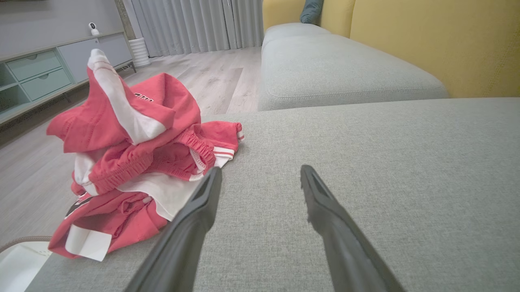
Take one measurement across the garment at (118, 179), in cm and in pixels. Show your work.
Actual span: about 22.9 cm
Opposite edges: (74, 257), (176, 80)
Span in the image = sqrt((176 - 74)^2 + (257 - 80)^2) = 204 px
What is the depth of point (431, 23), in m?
0.643
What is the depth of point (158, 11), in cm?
311.3
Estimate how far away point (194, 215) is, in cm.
7.4
